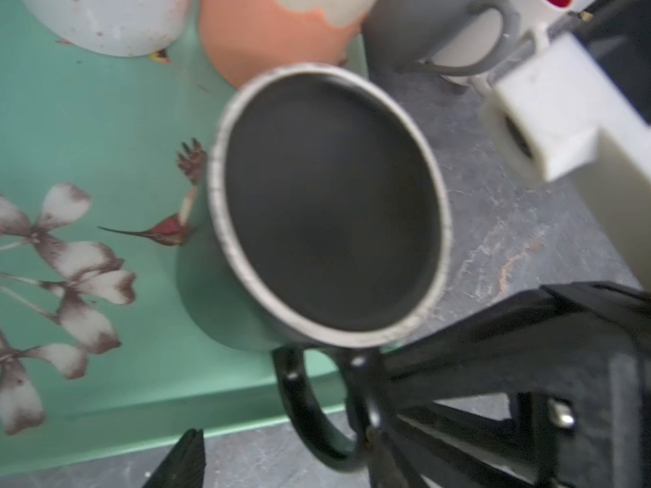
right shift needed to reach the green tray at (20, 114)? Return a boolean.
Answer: false
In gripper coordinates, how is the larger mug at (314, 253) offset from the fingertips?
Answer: The move is 0.8 centimetres right, 4.8 centimetres up and 1.9 centimetres forward.
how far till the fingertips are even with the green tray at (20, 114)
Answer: It's 10.0 centimetres.
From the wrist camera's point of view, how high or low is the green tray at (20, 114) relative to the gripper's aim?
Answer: Shift 7.5 centimetres up to line up.
